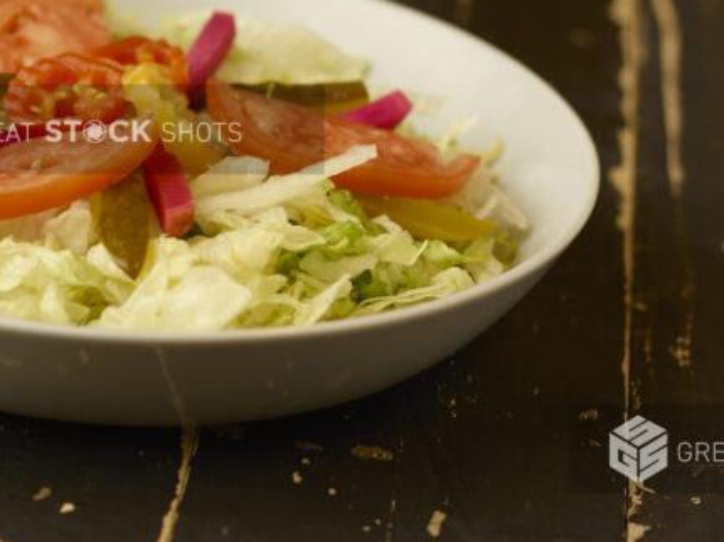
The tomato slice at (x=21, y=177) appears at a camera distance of 64 cm.
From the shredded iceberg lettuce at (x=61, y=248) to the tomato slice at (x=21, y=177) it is 2 cm.
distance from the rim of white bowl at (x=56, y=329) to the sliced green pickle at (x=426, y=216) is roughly 12 cm
